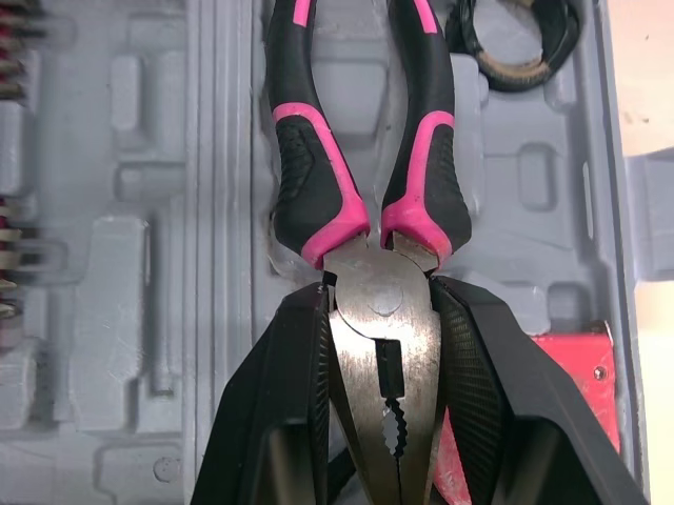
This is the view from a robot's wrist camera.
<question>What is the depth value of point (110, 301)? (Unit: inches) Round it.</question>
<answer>5</answer>
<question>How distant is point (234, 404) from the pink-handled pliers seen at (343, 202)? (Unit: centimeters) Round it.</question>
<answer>5</answer>
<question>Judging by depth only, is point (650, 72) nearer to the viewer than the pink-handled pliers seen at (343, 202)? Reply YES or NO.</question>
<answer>NO</answer>
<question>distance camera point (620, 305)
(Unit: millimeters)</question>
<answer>128</answer>
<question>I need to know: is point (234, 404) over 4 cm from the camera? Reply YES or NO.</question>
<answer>YES</answer>
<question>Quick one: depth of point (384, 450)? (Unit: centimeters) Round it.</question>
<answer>8</answer>
